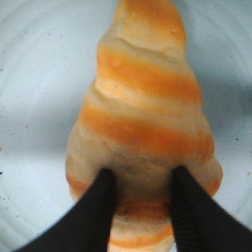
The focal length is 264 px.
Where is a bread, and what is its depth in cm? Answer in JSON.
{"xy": [146, 122], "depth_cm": 10.9}
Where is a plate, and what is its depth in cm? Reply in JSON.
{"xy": [19, 74], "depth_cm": 13.1}
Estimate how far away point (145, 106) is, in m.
0.110
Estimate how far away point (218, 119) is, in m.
0.166
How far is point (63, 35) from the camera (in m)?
0.132
